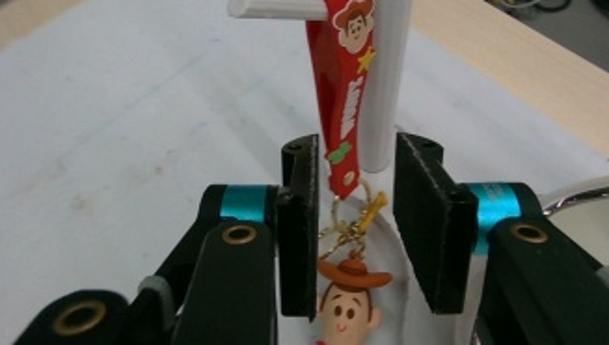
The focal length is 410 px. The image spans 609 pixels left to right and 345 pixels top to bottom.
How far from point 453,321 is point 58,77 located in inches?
12.94

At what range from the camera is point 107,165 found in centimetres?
28.0

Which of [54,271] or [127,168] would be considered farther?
[127,168]

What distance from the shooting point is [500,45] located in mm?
297

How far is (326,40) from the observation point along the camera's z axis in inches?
5.03

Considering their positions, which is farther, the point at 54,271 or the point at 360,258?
the point at 54,271

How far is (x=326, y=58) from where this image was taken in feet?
0.441

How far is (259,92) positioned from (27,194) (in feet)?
0.561

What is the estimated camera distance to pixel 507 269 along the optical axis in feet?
0.209

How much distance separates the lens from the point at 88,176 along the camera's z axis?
0.277 m

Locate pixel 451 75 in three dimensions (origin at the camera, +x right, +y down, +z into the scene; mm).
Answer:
(104, -68, 279)

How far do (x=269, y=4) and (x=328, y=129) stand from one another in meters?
0.062

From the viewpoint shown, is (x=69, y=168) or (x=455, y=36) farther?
(x=455, y=36)

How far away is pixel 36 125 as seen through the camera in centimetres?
30.2

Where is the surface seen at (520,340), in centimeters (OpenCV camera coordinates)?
(3.3, 2.6, 6.2)

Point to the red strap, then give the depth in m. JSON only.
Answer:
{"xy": [341, 86], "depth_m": 0.141}

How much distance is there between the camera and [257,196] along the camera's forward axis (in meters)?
0.083

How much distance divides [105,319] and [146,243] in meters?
0.211
